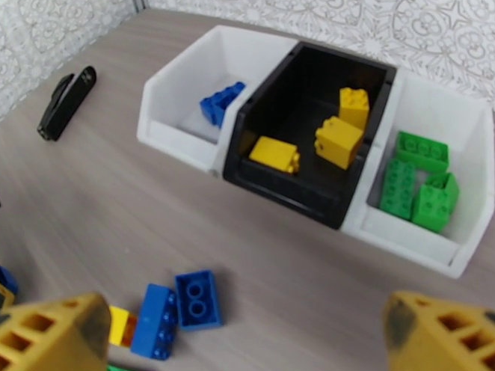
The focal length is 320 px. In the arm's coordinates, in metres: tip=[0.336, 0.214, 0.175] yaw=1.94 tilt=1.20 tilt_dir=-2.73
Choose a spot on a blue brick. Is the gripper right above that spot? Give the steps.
Blue brick: at (155, 324)
Where the gripper would land: (277, 355)
Gap right in the picture ≈ -0.092 m
Gap up in the picture ≈ 0.020 m
Picture right, in the arm's axes = (cos(yaw), sin(yaw)) = (cos(1.94), sin(1.94)) = (-0.361, 0.933)
Picture up, in the arm's axes = (-sin(yaw), cos(yaw)) = (-0.933, -0.361)
Move = gap right * picture right + gap up * picture up = -0.092 * (-0.361, 0.933) + 0.020 * (-0.933, -0.361) = (0.015, -0.093) m
Target = tip + move = (0.336, 0.214) + (0.015, -0.093) = (0.351, 0.121) m
Distance to move = sqrt(0.015^2 + (-0.093)^2) = 0.094 m
Lined up (within 0.02 m)? 0.094 >= 0.02, so no
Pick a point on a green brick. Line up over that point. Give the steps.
Green brick: at (428, 154)
Where the gripper would land: (277, 355)
Gap right in the picture ≈ 0.175 m
Gap up in the picture ≈ 0.179 m
Picture right, in the arm's axes = (cos(yaw), sin(yaw)) = (cos(1.94), sin(1.94)) = (-0.361, 0.933)
Picture up, in the arm's axes = (-sin(yaw), cos(yaw)) = (-0.933, -0.361)
Move = gap right * picture right + gap up * picture up = 0.175 * (-0.361, 0.933) + 0.179 * (-0.933, -0.361) = (-0.230, 0.099) m
Target = tip + move = (0.336, 0.214) + (-0.230, 0.099) = (0.106, 0.313) m
Distance to move = sqrt((-0.230)^2 + 0.099^2) = 0.250 m
Lined up before moving (within 0.02 m)? 0.250 >= 0.02, so no
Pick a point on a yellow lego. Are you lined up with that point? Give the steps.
Yellow lego: at (336, 138)
Where the gripper would land: (277, 355)
Gap right in the picture ≈ 0.070 m
Gap up in the picture ≈ 0.195 m
Picture right, in the arm's axes = (cos(yaw), sin(yaw)) = (cos(1.94), sin(1.94)) = (-0.361, 0.933)
Picture up, in the arm's axes = (-sin(yaw), cos(yaw)) = (-0.933, -0.361)
Move = gap right * picture right + gap up * picture up = 0.070 * (-0.361, 0.933) + 0.195 * (-0.933, -0.361) = (-0.207, -0.005) m
Target = tip + move = (0.336, 0.214) + (-0.207, -0.005) = (0.129, 0.209) m
Distance to move = sqrt((-0.207)^2 + (-0.005)^2) = 0.207 m
Lined up (within 0.02 m)? 0.207 >= 0.02, so no
